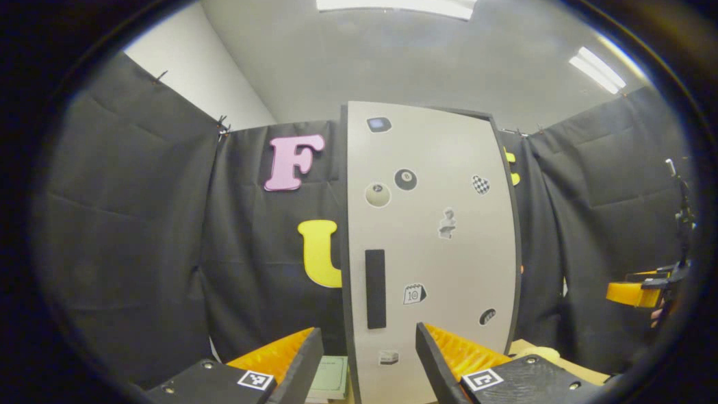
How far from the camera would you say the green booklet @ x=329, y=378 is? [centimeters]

roughly 49.0 cm

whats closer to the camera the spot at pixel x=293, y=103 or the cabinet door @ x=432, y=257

the cabinet door @ x=432, y=257

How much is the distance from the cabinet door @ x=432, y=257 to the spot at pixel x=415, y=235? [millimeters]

roughly 62 mm

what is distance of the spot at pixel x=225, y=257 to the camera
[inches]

roughly 34.4 in

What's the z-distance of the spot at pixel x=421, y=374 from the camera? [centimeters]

roughly 33.2 cm

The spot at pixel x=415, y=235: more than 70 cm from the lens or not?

no

